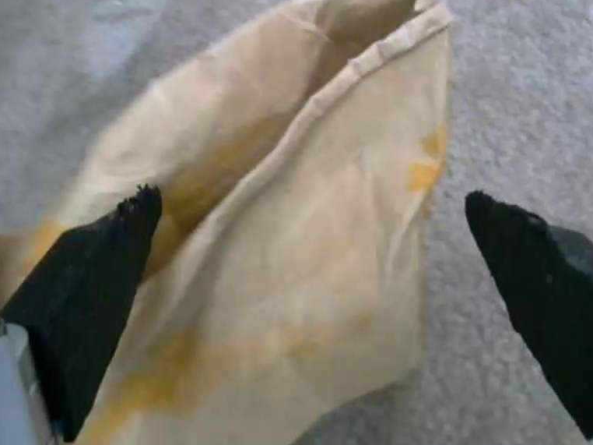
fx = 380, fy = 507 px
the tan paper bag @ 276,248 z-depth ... 13.2 centimeters.
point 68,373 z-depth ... 7.6 centimeters.
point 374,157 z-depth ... 13.7 centimeters.
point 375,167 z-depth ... 13.7 centimeters.
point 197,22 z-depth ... 21.9 centimeters.
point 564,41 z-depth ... 19.0 centimeters.
